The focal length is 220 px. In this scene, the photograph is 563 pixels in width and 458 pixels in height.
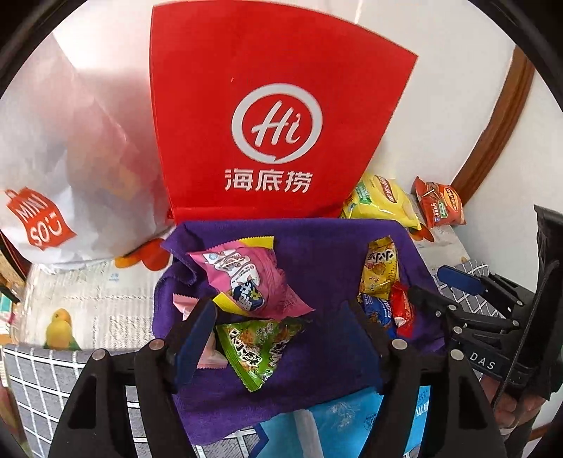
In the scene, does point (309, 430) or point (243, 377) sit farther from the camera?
point (243, 377)

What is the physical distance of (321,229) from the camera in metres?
0.284

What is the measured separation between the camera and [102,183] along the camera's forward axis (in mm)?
150

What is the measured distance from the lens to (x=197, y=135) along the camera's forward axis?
167 mm

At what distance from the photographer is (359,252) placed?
0.954 ft

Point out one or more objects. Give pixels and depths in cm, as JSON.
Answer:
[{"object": "purple cloth", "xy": [324, 254], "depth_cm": 28.2}]

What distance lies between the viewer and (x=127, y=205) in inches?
7.57

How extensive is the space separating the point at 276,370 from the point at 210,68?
26.8 cm

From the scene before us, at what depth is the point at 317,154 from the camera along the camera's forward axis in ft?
0.679

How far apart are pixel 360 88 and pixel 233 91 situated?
0.364 feet

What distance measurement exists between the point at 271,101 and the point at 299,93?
0.083 feet

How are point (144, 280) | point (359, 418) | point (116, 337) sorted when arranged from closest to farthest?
point (359, 418), point (116, 337), point (144, 280)

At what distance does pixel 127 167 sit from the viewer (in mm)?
181

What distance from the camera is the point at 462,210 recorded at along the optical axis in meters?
0.419

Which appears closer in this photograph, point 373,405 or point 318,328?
point 373,405

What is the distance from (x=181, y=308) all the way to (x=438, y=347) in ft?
0.947

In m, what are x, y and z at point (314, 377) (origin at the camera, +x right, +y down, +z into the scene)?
(0.036, 0.131, 0.185)

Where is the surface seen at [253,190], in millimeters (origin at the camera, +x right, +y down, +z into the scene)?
(-27, -60, 233)
